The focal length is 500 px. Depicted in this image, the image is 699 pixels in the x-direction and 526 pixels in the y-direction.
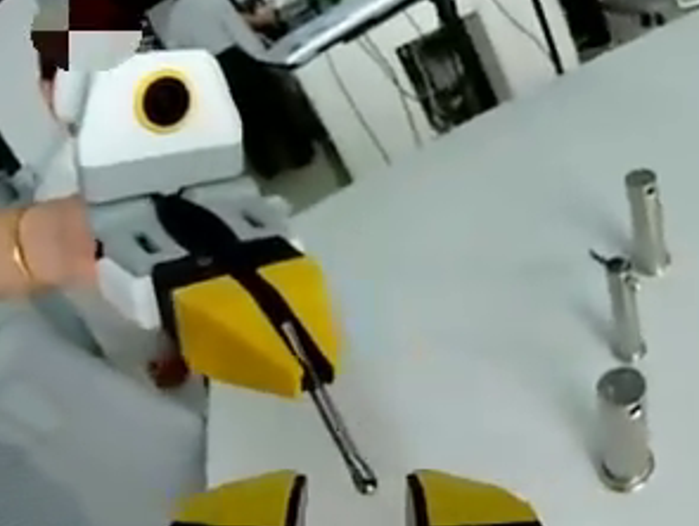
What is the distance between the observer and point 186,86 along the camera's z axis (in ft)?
0.65

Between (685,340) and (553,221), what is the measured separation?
16.0 centimetres

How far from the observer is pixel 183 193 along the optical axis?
21.7cm

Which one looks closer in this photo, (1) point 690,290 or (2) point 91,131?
(2) point 91,131

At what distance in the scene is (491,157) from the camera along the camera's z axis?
0.49 meters

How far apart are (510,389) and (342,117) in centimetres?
192.9

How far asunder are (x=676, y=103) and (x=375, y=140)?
1.68m

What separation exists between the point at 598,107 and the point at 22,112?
4477 millimetres

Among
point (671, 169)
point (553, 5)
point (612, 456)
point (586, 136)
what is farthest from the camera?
point (553, 5)

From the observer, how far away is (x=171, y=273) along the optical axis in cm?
15.9

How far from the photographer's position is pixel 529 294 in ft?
1.04

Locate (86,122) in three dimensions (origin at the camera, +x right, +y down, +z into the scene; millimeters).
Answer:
(-109, -59, 183)

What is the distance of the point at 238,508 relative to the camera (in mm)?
90

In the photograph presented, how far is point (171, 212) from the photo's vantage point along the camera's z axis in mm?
214

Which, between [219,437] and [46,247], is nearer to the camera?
[46,247]

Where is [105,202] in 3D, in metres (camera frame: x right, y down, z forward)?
(-0.106, -0.026, 0.199)

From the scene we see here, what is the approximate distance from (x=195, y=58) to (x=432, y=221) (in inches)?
11.46

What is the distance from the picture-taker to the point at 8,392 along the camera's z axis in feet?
0.88

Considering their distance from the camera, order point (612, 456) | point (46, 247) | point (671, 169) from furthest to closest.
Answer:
point (671, 169), point (46, 247), point (612, 456)

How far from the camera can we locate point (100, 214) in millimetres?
195

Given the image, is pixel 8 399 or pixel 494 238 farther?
pixel 494 238

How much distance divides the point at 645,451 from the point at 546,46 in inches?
82.44

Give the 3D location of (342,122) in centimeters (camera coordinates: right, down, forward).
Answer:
(-2.7, -59.9, 207.8)
